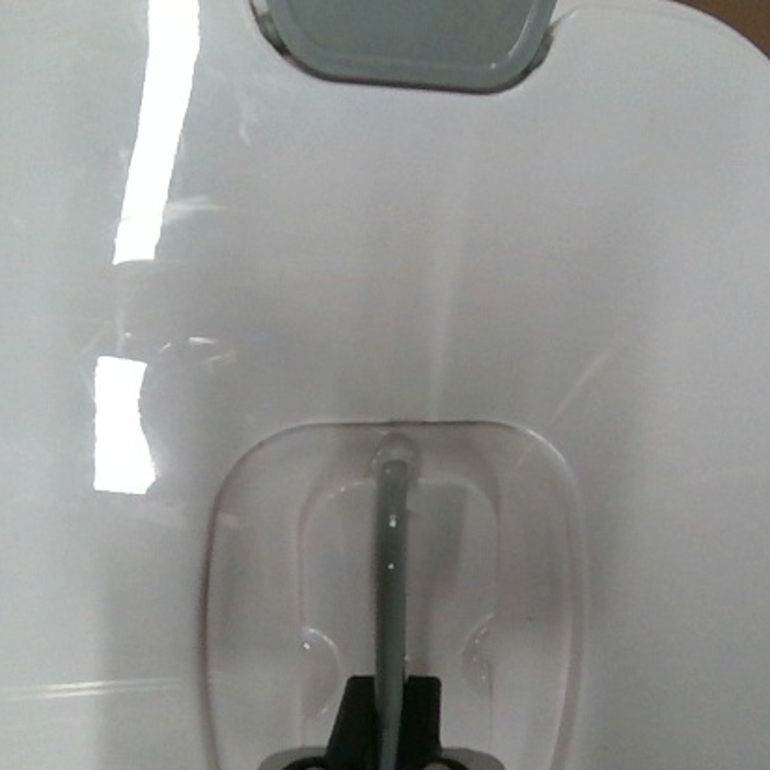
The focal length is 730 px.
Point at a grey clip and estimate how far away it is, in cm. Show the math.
Pixel: (401, 28)
Endpoints: (269, 42), (545, 42)
Size in the image = 545 - 269 = 276 px
True size ~ 7.5 cm
Depth = focal length * true size / size in the image = 730 * 7.5 / 276 = 19.8 cm
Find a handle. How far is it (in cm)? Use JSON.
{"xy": [394, 534], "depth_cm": 20.6}
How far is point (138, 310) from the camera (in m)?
0.197
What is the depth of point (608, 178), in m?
0.210
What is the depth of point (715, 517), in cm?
23.3
